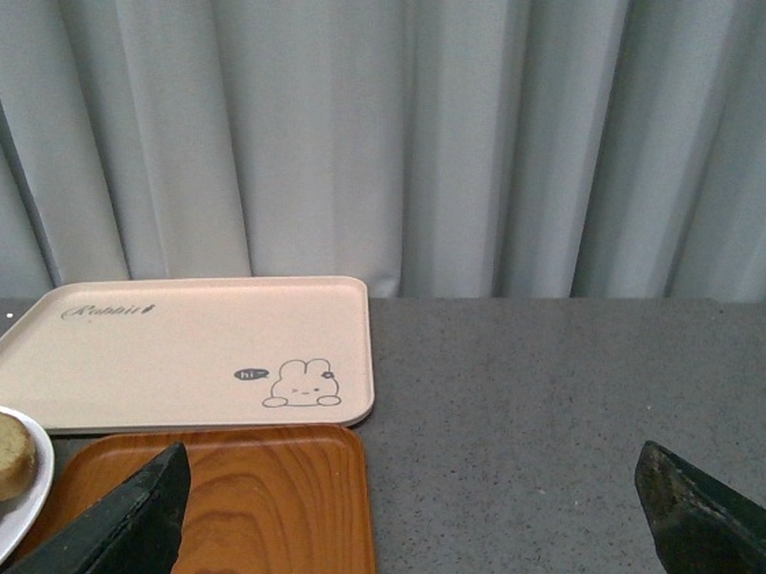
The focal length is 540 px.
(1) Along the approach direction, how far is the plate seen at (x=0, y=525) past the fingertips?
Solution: 15.9 cm
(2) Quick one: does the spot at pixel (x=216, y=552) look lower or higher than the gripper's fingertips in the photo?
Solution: lower
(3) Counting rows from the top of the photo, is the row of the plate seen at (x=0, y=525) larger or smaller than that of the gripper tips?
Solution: larger
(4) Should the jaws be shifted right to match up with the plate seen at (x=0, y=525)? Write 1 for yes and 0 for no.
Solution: 0
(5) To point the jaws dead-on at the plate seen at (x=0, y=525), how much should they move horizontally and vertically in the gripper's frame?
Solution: 23.7 cm to the left, 20.8 cm down
